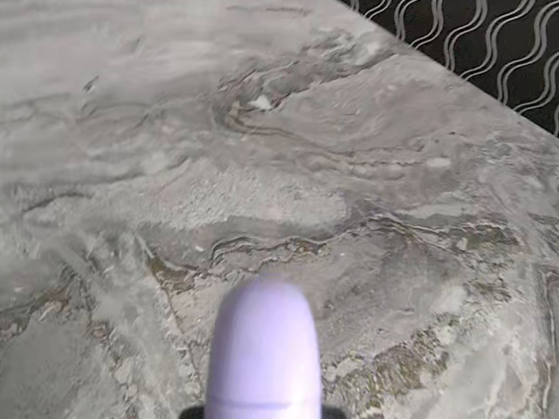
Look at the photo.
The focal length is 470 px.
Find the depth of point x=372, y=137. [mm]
443 mm

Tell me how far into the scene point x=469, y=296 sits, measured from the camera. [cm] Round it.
35 cm

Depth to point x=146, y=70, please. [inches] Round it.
16 in

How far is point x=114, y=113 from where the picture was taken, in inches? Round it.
14 in

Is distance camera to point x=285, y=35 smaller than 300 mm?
nope

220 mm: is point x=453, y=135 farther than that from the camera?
yep

